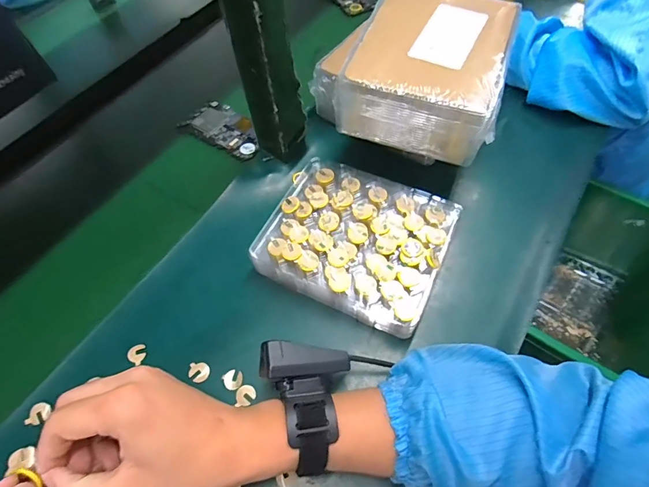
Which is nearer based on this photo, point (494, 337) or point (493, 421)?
point (493, 421)

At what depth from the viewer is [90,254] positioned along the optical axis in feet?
1.436

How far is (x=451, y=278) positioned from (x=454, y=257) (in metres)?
0.026

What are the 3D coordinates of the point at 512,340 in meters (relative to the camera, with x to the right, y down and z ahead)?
(0.177, 0.091, 0.374)

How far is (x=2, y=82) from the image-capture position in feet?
1.652

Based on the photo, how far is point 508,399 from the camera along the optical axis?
28.6cm

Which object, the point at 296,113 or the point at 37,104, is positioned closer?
the point at 296,113

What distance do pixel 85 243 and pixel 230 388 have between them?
233 mm

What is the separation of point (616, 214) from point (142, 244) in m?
0.765

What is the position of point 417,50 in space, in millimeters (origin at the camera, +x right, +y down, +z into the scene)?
(86, -179, 369)

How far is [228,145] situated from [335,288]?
28.2 centimetres

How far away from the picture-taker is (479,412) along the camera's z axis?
28.3cm

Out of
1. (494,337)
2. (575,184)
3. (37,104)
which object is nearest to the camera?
(494,337)

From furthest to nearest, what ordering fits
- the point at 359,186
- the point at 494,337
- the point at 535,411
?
the point at 359,186, the point at 494,337, the point at 535,411

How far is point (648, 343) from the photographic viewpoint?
706 mm

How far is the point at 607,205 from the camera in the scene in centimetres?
70.6

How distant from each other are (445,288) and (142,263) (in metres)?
0.334

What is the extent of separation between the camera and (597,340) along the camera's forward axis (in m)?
0.661

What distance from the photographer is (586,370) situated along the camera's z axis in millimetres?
310

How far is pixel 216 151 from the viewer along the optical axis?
1.742ft

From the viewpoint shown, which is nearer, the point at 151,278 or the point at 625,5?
the point at 151,278

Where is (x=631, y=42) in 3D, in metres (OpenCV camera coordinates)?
(0.350, -0.229, 0.453)

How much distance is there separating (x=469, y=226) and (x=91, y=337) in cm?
40.9
